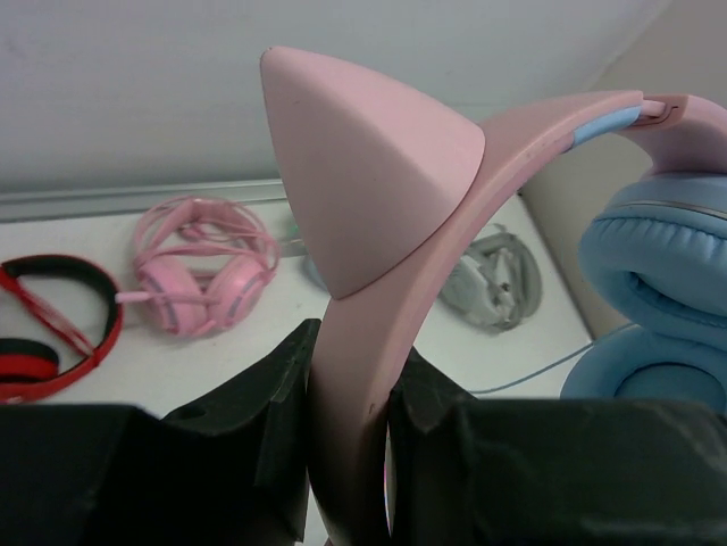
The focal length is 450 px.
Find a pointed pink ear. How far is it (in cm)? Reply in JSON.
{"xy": [379, 162], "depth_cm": 8.3}
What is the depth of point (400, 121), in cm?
8.7
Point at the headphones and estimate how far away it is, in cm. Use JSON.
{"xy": [190, 302], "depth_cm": 51.6}
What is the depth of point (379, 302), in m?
0.087
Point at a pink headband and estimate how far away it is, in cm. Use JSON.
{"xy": [394, 181], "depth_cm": 8.3}
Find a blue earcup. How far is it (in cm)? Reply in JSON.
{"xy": [640, 363], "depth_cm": 18.5}
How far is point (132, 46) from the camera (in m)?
0.497
